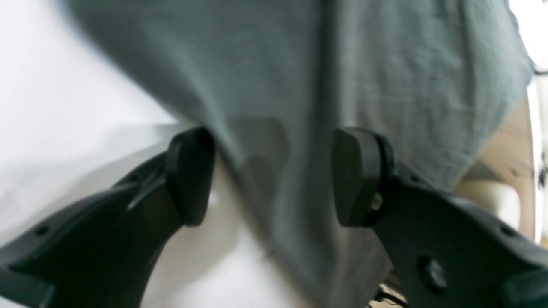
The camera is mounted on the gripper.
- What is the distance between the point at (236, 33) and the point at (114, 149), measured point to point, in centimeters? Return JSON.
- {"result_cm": 7.1}
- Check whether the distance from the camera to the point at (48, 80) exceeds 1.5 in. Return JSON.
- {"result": true}
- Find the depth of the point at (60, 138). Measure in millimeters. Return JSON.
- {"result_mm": 77}
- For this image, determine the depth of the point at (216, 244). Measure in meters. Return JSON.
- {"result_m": 0.109}
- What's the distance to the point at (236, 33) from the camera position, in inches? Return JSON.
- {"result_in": 4.2}
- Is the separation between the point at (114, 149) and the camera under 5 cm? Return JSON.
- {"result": false}
